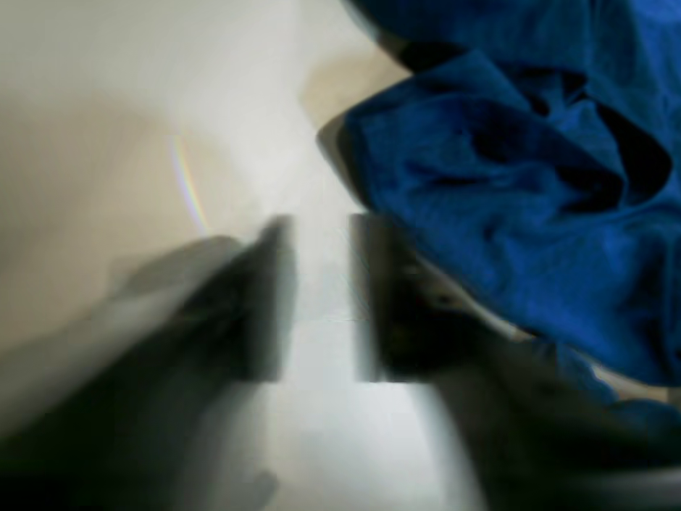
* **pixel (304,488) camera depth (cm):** 13.6
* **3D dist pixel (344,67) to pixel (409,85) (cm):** 2.8
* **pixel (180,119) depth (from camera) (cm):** 11.9
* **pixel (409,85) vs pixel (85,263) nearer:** pixel (85,263)
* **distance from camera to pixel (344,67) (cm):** 14.5
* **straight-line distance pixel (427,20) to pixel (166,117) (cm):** 11.3
